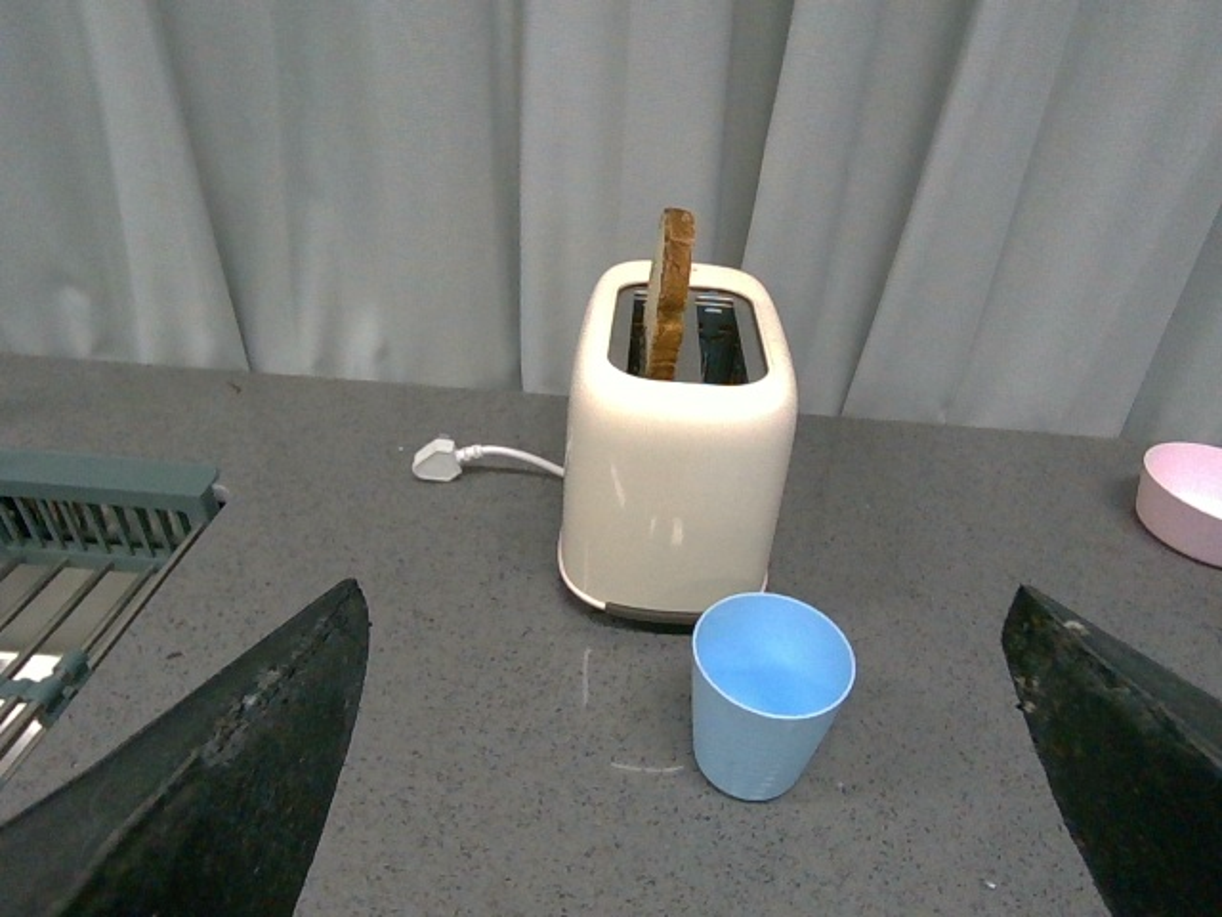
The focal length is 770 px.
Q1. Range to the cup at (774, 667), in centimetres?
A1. 40.7 centimetres

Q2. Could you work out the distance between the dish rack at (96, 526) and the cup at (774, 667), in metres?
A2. 0.535 metres

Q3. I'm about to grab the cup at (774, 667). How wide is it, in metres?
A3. 0.073 metres

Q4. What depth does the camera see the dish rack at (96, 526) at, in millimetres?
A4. 599 millimetres

